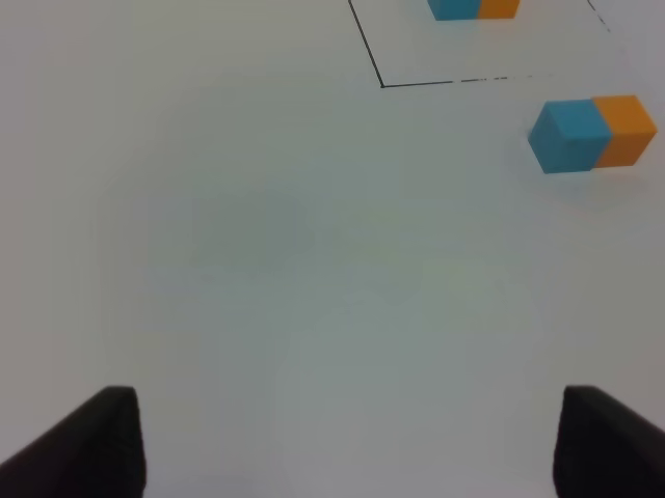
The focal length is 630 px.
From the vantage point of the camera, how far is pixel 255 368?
36.0 centimetres

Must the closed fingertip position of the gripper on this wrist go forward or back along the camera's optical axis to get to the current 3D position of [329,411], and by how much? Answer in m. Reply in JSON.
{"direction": "forward", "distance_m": 0.226}

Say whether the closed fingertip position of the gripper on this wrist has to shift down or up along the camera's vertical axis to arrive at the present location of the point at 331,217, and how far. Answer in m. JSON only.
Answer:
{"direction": "up", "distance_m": 0.055}

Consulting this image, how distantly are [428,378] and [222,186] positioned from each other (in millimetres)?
193

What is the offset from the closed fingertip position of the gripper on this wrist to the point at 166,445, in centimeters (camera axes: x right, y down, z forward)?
(-9.2, 7.0, 20.5)

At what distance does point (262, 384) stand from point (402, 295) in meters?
0.107

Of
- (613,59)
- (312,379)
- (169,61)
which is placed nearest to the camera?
(312,379)

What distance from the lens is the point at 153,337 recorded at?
1.200 feet

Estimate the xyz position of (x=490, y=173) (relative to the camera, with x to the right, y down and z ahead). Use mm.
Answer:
(114, -59, 473)

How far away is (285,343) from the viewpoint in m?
0.372

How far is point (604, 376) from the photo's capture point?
0.382 m

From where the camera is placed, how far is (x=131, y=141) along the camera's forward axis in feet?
1.496

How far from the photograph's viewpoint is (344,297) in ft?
1.298

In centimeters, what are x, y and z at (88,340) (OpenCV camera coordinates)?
(-14.1, 5.0, 36.0)

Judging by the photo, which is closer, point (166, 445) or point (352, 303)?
point (166, 445)

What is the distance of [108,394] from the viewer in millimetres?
117

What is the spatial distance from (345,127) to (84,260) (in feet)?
0.702

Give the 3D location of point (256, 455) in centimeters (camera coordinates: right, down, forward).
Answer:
(-4.3, 10.6, 33.1)

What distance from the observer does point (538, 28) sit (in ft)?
1.916

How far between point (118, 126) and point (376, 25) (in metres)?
0.245

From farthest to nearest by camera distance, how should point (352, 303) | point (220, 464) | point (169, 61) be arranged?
point (169, 61)
point (352, 303)
point (220, 464)

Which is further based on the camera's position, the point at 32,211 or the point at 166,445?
the point at 32,211

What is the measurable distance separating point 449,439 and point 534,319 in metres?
0.102

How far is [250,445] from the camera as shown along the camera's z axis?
0.334 meters

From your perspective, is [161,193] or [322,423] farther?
[161,193]

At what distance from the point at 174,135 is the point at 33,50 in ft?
0.482

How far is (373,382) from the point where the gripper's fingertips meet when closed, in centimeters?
24.4
